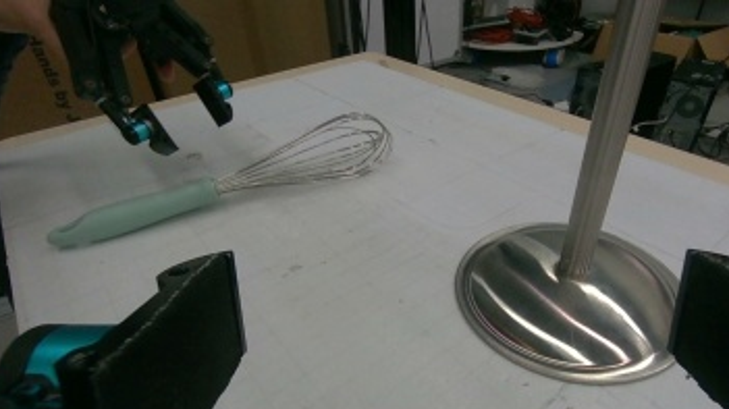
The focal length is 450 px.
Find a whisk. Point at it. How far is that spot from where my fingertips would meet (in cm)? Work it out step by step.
Where the fingertips would meet: at (442, 275), depth ≈ 11.2 cm
Whisk: at (227, 181), depth ≈ 41.2 cm
Forward = object depth - fingertip depth = 41.2 - 11.2 = 30.0 cm
Right of the fingertips ≈ -17.3 cm
Down from the fingertips ≈ -6.8 cm
Distance = √(forward² + right² + down²) = √(30.0² + (-17.3)² + (-6.8)²) = 35.3 cm
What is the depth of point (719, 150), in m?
1.77
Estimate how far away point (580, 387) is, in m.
0.23
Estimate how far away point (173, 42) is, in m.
0.35
